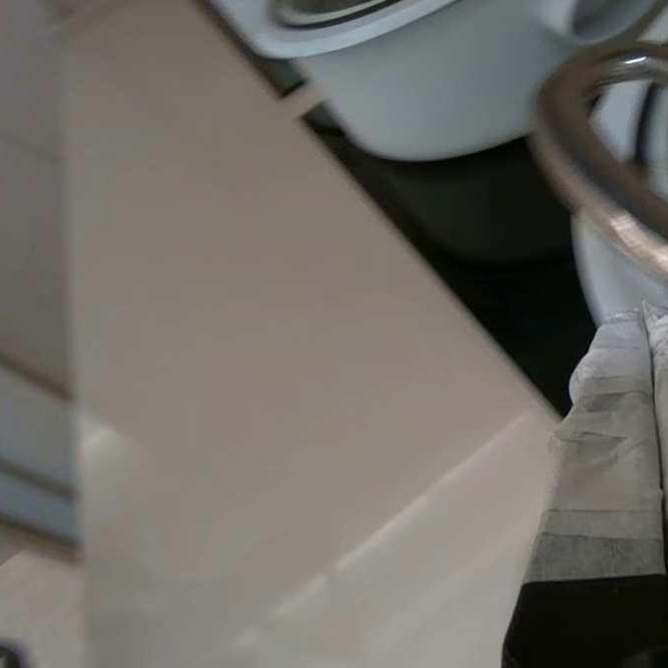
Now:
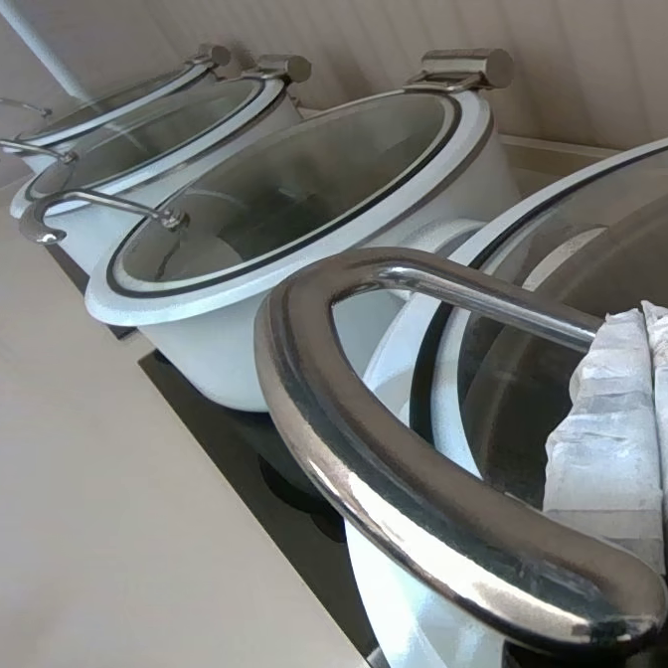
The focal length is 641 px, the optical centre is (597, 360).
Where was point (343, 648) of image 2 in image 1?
[500, 361]
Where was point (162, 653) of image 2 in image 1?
[346, 357]
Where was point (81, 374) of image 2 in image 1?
[251, 129]
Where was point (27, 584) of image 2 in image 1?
[233, 299]
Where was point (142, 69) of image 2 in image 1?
out of view
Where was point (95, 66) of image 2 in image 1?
out of view
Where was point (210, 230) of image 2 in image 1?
out of view
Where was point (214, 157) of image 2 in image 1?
out of view
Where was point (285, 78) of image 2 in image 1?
out of view
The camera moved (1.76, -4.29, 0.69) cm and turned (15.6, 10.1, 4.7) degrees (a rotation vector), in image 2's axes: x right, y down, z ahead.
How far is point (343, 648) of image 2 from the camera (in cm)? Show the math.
Match in image 1: (500, 361)
Lens distortion: small
Without the rotation = (500, 361) rotated by (-15.6, -10.1, -4.7) degrees = (381, 558)
Shift in y = 558 - 648 = -90 px
Pixels from centre = 558 - 360 = 198 px
Depth = (focal length * move down - pixels from centre * move ahead) / shift = (641 * (-4.29) - 198 * 0.69) / (-90) = (-2749.89 - 136.62) / (-90) = -2886.51 / (-90) = 32.1 cm
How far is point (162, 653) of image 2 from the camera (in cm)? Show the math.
Match in image 1: (346, 357)
Lens distortion: too large to triangulate
Depth by eye ≈ 34.1 cm
